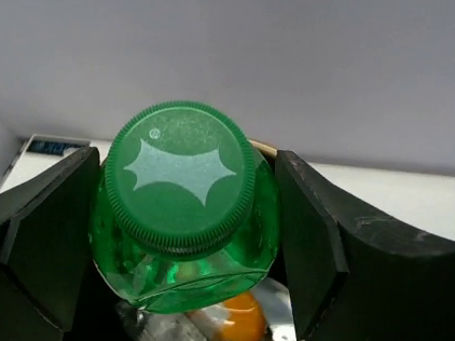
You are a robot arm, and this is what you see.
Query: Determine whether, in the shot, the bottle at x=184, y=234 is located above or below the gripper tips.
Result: The bottle at x=184, y=234 appears below the gripper tips in the shot.
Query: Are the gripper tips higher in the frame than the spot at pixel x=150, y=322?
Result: Yes.
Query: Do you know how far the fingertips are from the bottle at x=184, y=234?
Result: That's about 4.2 centimeters.
